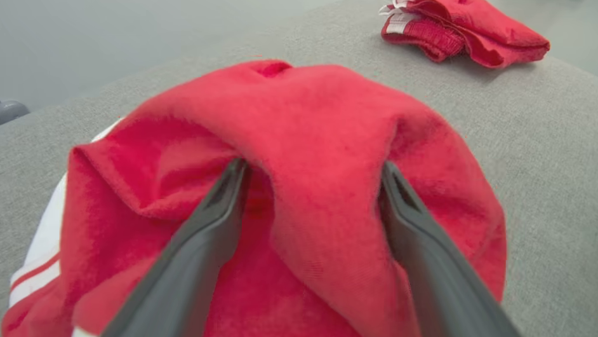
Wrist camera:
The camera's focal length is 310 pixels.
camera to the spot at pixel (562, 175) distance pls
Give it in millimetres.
~246 mm
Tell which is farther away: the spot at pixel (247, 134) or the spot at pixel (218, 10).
the spot at pixel (218, 10)
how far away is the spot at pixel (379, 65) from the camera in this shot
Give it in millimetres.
~337 mm
